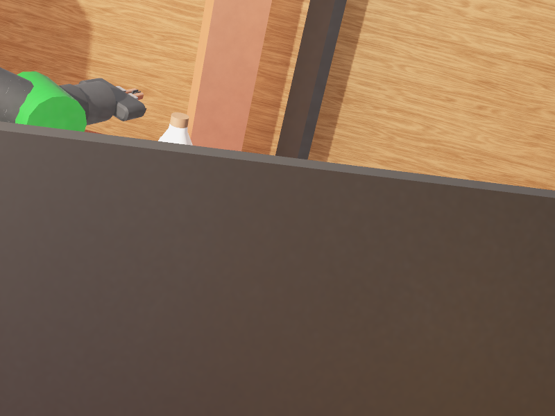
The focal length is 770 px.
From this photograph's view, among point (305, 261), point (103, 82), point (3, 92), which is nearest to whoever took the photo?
point (305, 261)

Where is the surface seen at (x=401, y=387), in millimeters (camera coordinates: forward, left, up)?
(896, -144, -210)

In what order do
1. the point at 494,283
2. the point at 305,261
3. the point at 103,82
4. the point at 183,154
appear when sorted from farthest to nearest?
the point at 103,82 → the point at 494,283 → the point at 305,261 → the point at 183,154

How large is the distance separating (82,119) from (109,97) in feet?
0.39

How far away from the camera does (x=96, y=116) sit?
1.35m

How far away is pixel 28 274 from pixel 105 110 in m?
0.66

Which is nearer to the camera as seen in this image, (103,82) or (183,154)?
(183,154)

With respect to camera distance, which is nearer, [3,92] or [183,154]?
[183,154]

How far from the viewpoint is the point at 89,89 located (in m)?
1.34

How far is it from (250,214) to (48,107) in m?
0.59

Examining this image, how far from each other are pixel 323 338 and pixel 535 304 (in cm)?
24.6

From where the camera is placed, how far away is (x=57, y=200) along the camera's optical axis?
2.332 ft

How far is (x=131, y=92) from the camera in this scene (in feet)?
4.84

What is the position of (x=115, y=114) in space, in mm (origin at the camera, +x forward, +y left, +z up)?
(1391, 293, 170)

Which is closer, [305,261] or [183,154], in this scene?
[183,154]

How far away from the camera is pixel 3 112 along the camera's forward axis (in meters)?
1.22

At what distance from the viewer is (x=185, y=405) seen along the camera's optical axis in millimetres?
854

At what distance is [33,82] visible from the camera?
124.8 cm

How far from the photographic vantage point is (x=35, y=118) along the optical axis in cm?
120.7

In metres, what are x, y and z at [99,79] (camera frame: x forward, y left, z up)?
(1.444, 0.334, 0.242)

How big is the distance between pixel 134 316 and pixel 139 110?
69.5 cm

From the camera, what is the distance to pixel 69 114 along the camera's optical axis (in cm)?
124.3

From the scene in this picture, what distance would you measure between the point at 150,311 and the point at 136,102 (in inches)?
27.91
